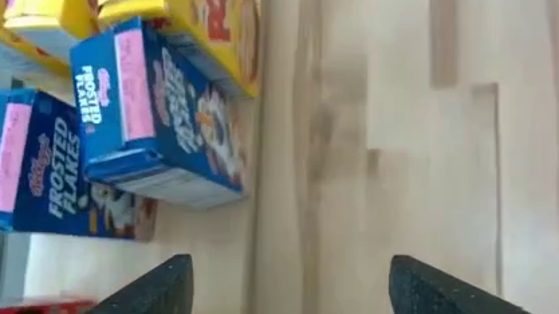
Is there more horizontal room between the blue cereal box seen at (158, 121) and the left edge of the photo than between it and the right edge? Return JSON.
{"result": "no"}
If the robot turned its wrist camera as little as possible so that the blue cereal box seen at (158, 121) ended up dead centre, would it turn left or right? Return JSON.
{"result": "left"}
